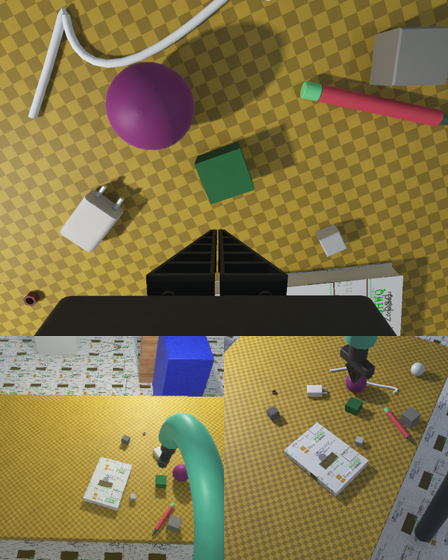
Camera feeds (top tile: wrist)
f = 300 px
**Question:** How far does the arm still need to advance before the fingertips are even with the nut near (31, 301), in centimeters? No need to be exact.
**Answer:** The nut near (31, 301) is 13 centimeters ahead.

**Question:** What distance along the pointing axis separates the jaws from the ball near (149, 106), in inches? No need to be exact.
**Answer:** It's 2 inches.

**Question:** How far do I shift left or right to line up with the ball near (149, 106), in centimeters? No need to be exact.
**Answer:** Looks like 4 centimeters left.

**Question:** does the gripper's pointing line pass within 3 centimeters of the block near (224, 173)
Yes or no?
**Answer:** yes

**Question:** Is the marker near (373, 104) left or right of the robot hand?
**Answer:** Confirmed: right.

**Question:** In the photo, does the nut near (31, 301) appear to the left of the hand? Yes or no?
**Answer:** yes

